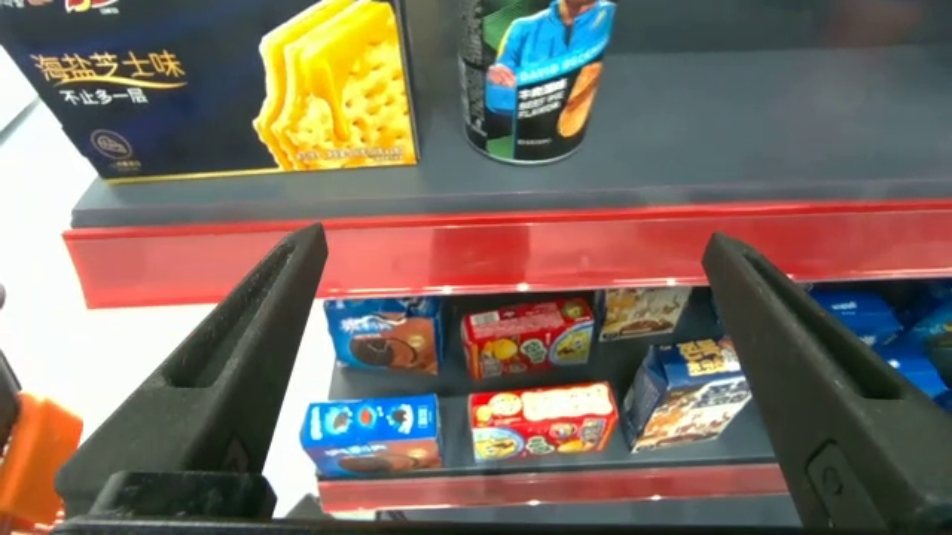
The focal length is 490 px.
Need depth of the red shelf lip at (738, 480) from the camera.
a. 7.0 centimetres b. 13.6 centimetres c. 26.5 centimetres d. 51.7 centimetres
d
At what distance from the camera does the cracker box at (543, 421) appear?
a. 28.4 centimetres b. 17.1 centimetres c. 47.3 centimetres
c
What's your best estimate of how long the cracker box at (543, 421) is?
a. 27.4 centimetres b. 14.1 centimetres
b
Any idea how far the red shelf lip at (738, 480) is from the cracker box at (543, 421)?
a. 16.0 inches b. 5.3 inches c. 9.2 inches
c
